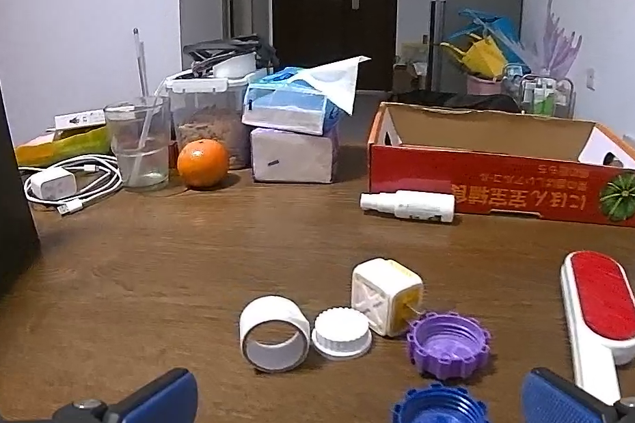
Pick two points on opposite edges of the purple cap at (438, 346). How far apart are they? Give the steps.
Real span ≈ 5.4 cm
Edges: (407, 346), (490, 346)
Span in pixels = 490 - 407 = 83 px
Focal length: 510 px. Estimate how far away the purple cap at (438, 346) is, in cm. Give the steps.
Distance = focal length × real span / span in pixels = 510 × 5.4 / 83 = 33.2 cm
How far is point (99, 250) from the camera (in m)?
0.462
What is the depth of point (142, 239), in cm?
48.2
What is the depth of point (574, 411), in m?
0.107
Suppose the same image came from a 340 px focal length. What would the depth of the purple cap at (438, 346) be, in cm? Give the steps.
Distance = focal length × real span / span in pixels = 340 × 5.4 / 83 = 22.1 cm
